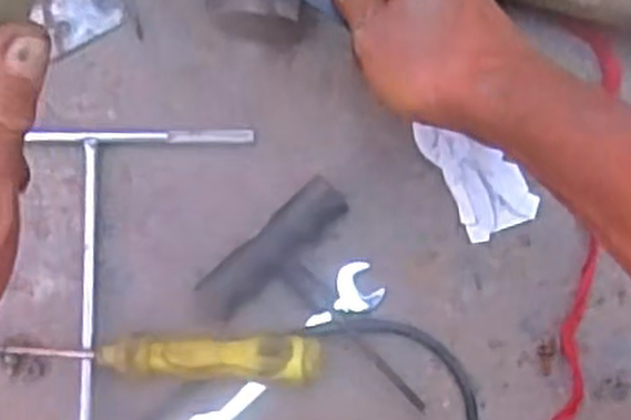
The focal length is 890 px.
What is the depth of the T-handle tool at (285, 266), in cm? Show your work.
Opposite edges: (326, 180), (413, 406)
Real size across the line of sight ≈ 13.6 cm
Size in pixels = sqrt((413 - 326)^2 + (406 - 180)^2) = 242 px
Distance from the camera = focal length * real size / size in pixels = 890 * 13.6 / 242 = 50.0 cm
